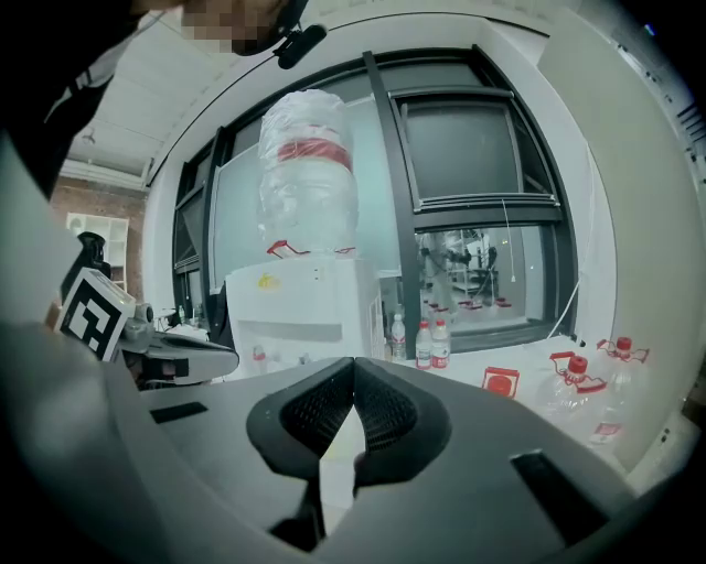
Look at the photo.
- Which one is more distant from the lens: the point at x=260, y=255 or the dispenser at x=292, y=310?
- the point at x=260, y=255
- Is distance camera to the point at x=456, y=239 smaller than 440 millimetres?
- no
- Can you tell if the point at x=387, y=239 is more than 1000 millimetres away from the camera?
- no
